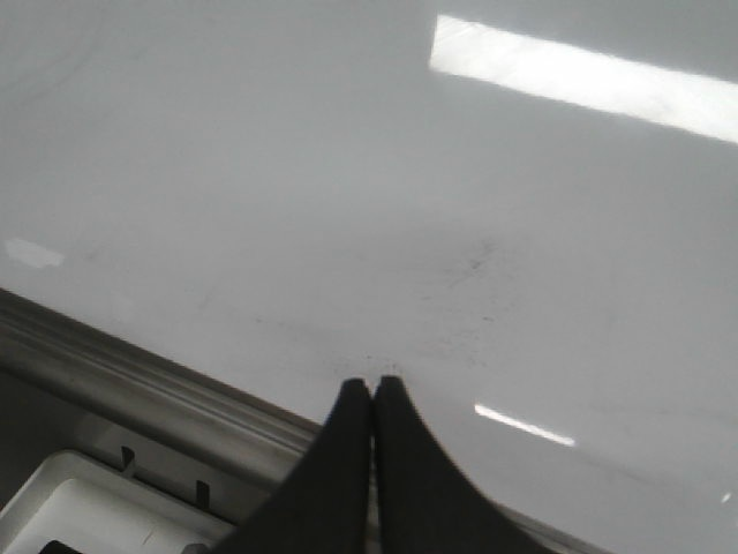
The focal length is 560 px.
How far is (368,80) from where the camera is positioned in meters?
0.168

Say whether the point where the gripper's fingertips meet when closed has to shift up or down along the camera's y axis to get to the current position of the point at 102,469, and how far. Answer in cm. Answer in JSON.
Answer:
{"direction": "down", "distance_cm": 7.2}

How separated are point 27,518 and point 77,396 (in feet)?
0.541

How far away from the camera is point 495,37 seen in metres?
0.165

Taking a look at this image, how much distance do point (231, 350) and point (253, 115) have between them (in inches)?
2.76

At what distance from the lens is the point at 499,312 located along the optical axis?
15.6cm

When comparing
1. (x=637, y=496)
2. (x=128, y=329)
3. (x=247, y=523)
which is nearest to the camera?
(x=247, y=523)

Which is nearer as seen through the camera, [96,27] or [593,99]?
[593,99]

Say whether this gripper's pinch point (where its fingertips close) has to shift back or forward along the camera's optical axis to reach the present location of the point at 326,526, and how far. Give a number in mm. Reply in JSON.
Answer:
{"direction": "back", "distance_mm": 50}

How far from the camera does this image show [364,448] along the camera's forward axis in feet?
0.284

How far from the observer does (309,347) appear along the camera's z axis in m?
0.160

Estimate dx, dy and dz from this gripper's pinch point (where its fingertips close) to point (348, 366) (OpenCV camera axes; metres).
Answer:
(-0.008, -0.003, 0.041)

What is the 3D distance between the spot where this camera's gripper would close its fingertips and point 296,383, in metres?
0.048

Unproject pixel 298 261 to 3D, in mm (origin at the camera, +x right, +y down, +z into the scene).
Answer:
(-22, -1, 164)

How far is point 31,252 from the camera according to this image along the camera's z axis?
173 mm

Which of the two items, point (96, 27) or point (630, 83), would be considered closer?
point (630, 83)

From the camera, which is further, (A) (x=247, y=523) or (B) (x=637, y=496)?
(B) (x=637, y=496)

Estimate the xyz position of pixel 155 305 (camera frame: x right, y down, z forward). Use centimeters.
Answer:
(-6.4, 1.2, 16.7)

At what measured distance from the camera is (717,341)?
0.487 ft

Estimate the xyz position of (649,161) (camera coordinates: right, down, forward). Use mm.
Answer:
(76, -28, 156)

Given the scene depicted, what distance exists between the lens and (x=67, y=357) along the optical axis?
163 millimetres

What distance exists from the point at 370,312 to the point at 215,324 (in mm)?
46

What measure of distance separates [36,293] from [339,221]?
3.70 inches

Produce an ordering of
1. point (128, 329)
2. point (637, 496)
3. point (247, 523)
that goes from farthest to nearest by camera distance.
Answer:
point (128, 329)
point (637, 496)
point (247, 523)

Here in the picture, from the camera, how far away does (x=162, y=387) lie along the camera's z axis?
160 millimetres

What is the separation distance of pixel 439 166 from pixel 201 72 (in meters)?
0.079

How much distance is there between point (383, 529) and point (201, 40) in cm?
15.8
